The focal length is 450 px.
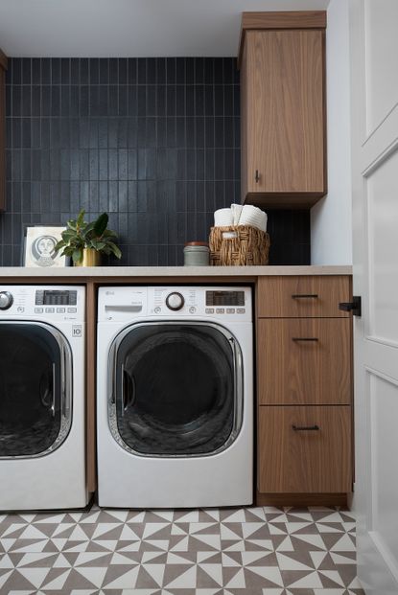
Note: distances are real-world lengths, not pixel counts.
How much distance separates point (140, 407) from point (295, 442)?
2.05ft

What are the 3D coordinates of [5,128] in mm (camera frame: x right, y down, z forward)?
(-1063, -927, 2453)

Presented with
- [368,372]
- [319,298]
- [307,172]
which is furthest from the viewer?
[307,172]

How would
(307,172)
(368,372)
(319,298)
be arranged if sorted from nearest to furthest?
(368,372) < (319,298) < (307,172)

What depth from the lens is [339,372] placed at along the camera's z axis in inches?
68.7

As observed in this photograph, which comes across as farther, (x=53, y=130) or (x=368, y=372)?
(x=53, y=130)

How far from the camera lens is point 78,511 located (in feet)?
5.85

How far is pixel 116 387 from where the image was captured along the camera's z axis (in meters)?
1.76

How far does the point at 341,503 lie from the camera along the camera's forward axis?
181 cm

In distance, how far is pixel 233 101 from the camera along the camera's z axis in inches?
96.8

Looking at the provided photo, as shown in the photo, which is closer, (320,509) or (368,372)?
(368,372)

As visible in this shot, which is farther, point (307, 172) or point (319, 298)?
point (307, 172)

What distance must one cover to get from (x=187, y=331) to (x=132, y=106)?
1409 mm

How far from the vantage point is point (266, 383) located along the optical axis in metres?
1.75

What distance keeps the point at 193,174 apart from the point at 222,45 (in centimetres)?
67

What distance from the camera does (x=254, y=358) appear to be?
1812 mm

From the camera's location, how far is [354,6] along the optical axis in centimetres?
125

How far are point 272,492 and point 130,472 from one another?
56cm

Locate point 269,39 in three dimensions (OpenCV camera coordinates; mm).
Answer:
(336, -1222, 2117)

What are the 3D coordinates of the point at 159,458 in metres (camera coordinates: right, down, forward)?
(-0.15, 0.63, 1.75)

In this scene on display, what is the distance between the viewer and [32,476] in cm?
175

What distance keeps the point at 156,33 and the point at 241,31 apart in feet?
1.37

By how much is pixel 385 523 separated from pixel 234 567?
0.55 metres
